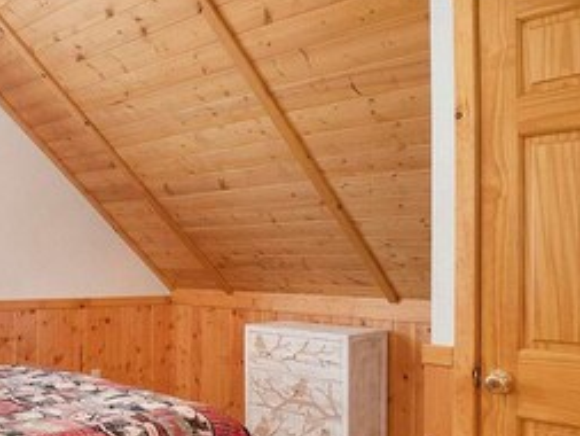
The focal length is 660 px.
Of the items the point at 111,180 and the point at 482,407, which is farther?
the point at 111,180

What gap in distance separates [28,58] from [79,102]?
14.4 inches

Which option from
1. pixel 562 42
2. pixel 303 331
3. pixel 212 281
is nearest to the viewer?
pixel 562 42

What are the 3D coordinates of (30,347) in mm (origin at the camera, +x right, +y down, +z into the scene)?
(-1789, 888, 4275)

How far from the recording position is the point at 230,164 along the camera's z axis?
377cm

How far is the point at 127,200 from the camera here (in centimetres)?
455

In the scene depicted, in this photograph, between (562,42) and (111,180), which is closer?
(562,42)

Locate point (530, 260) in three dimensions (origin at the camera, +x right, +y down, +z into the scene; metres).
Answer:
(0.66, 0.14, 2.04)

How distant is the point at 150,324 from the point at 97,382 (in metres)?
2.30

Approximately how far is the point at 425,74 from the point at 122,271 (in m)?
2.94

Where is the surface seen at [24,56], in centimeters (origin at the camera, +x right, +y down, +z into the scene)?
(-154, -92, 376)

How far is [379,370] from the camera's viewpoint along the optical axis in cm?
390

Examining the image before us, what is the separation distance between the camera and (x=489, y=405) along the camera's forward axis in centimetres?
207

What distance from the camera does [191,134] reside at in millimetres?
3707

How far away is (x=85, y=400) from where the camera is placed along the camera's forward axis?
2444 millimetres

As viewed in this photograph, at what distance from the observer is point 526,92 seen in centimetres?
208

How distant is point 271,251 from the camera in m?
4.27

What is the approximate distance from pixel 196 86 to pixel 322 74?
0.72 meters

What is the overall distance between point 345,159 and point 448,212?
119cm

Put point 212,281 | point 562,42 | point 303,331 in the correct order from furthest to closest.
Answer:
point 212,281
point 303,331
point 562,42

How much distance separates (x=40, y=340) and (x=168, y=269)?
1.17 metres

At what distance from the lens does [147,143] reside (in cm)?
395

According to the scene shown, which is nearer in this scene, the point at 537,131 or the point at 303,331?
the point at 537,131
